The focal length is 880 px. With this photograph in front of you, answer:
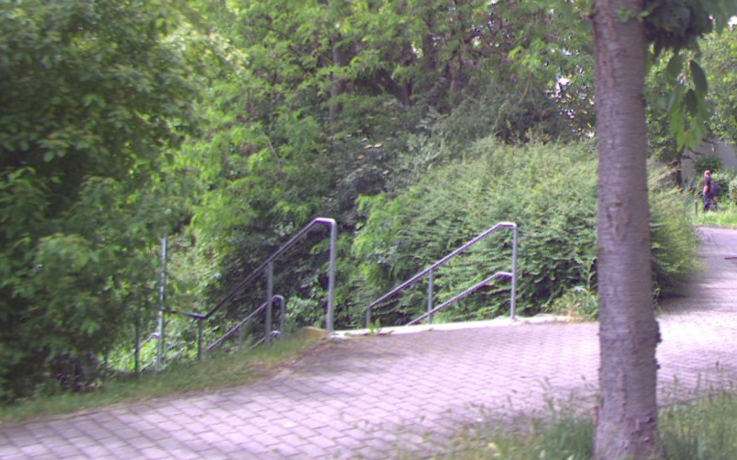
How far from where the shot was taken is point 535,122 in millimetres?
13366

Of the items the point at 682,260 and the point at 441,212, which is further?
the point at 441,212

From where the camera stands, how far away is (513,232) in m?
9.94

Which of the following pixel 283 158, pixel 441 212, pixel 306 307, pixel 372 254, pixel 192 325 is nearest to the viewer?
pixel 441 212

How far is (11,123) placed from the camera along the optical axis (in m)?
6.60

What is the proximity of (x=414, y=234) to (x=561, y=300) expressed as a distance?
124 inches

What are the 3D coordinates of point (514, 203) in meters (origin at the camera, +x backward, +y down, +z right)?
(-9.79, -0.28, 1.66)

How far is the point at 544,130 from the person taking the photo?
37.6 feet

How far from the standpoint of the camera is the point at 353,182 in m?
15.6

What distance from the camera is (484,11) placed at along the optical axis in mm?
5456

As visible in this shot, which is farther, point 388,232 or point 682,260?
point 388,232

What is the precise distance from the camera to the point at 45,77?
6666 millimetres

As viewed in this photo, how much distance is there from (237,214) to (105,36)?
9.87m

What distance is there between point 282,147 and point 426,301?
4.99 metres

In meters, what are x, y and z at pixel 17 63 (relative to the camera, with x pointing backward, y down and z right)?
(-6.63, -1.15, -2.45)

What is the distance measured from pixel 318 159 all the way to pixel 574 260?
7.55 meters

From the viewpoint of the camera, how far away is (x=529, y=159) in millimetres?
11274

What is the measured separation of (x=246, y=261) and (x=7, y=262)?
11.3m

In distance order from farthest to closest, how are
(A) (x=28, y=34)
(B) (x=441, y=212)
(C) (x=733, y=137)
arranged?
1. (C) (x=733, y=137)
2. (B) (x=441, y=212)
3. (A) (x=28, y=34)

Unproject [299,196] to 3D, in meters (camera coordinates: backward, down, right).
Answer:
(-15.45, -0.57, -1.14)

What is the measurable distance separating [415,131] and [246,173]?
3518mm

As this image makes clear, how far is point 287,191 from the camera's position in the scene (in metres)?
15.5

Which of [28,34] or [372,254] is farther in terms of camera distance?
[372,254]
